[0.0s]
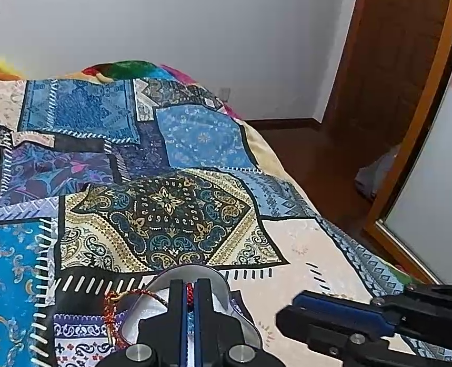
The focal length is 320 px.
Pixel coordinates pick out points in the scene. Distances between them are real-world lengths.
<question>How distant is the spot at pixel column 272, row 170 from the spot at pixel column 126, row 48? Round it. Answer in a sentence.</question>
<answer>The real-world distance between the spot at pixel column 126, row 48 and the spot at pixel column 272, row 170 is approximately 1.04 m.</answer>
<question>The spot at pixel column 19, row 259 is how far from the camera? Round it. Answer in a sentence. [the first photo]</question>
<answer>The distance from the camera to the spot at pixel column 19, row 259 is 0.24 m.</answer>
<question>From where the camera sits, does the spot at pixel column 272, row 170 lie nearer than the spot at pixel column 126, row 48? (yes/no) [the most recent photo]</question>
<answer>yes</answer>
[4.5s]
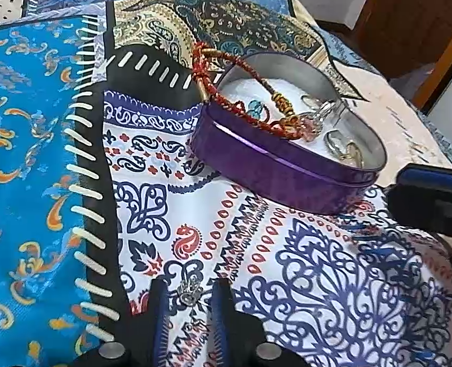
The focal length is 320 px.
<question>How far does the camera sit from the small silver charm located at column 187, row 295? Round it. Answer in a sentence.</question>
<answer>The photo places the small silver charm located at column 187, row 295 at a depth of 0.13 m.</answer>
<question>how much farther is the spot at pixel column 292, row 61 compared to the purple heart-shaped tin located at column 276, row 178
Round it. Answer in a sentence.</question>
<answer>The distance from the camera to the spot at pixel column 292, row 61 exceeds that to the purple heart-shaped tin located at column 276, row 178 by 0.05 m.</answer>
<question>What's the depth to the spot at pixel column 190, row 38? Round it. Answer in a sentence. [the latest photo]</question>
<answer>Seen from the camera, the spot at pixel column 190, row 38 lies at a depth of 0.22 m.</answer>
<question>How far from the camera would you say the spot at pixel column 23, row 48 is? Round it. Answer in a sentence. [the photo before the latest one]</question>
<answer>Along the camera's viewing axis, the spot at pixel column 23, row 48 is 1.08 m out.</answer>
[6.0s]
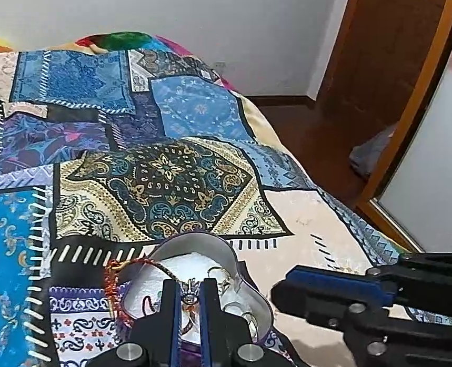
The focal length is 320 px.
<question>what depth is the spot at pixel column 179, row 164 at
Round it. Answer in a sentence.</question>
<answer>The spot at pixel column 179, row 164 is at a depth of 0.35 m.</answer>
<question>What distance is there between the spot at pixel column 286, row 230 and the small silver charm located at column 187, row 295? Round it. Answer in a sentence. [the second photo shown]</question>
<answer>distance from the spot at pixel column 286, row 230 to the small silver charm located at column 187, row 295 is roughly 0.05 m</answer>
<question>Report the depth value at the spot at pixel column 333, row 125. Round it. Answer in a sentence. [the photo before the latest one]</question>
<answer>The spot at pixel column 333, row 125 appears at a camera distance of 0.18 m.</answer>
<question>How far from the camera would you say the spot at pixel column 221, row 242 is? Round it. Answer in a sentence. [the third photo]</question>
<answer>The distance from the camera to the spot at pixel column 221, row 242 is 0.25 m.</answer>
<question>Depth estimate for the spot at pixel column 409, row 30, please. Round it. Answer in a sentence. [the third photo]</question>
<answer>The z-distance from the camera to the spot at pixel column 409, row 30 is 1.52 m.</answer>
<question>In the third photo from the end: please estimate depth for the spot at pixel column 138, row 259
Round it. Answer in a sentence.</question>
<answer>The camera is separated from the spot at pixel column 138, row 259 by 0.29 m.</answer>
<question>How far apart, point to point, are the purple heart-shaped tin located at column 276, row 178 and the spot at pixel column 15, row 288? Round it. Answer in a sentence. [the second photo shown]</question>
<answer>The real-world distance between the purple heart-shaped tin located at column 276, row 178 and the spot at pixel column 15, row 288 is approximately 0.12 m.</answer>
